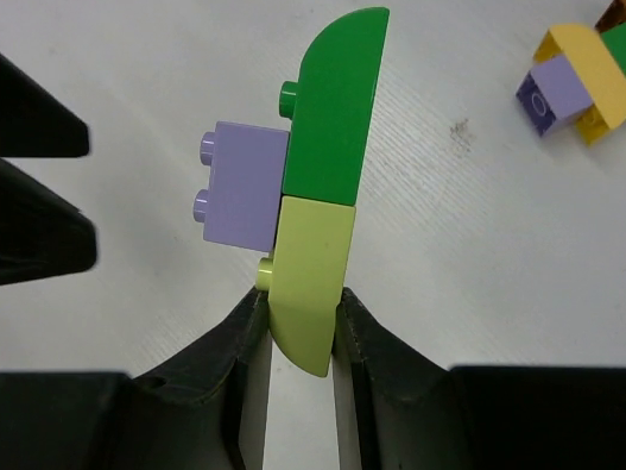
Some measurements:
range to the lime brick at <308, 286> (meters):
0.123
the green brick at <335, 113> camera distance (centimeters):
11.4
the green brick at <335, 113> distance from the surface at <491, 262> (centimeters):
18.4
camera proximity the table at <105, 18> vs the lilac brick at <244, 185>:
lilac brick
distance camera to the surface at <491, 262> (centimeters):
26.6
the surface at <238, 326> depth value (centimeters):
10.6
